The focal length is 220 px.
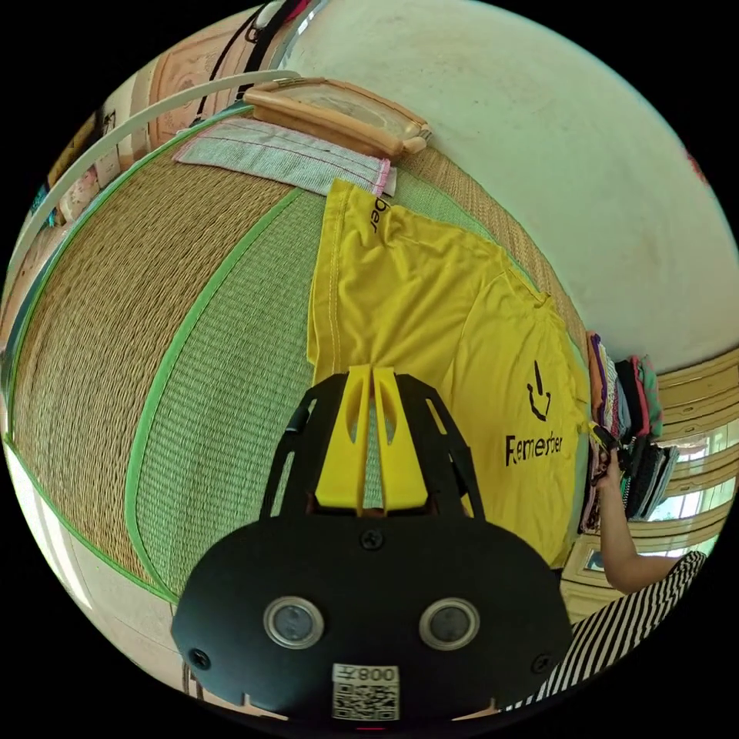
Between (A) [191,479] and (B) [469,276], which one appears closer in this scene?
(A) [191,479]

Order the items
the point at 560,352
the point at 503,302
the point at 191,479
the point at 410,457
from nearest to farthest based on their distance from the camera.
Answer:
1. the point at 410,457
2. the point at 191,479
3. the point at 503,302
4. the point at 560,352

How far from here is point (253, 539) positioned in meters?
0.044

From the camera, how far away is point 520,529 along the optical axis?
259 millimetres

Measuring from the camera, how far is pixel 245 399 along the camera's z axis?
0.146m

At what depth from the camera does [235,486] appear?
0.131m

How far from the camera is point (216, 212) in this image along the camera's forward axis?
0.150m

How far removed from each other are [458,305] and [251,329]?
0.776ft

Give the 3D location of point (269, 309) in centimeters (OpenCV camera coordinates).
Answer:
(-8.4, -5.5, 16.4)

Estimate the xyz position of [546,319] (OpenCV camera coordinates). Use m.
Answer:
(0.407, -0.132, 0.400)

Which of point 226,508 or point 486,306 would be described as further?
point 486,306

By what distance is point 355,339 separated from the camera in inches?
7.39

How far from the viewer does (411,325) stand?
219 mm

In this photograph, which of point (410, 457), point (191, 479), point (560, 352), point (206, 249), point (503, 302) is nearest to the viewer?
point (410, 457)

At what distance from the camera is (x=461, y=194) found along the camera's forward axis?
0.350 metres

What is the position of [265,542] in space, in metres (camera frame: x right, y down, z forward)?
(-0.028, 0.044, 0.044)

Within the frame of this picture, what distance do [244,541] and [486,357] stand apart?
30.1 centimetres

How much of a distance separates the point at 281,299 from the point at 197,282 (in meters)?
0.079

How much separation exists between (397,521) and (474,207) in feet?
1.828

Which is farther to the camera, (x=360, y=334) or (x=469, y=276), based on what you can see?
(x=469, y=276)

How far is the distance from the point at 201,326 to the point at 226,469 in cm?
11.1

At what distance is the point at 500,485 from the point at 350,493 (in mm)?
282

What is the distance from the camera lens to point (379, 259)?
8.38 inches
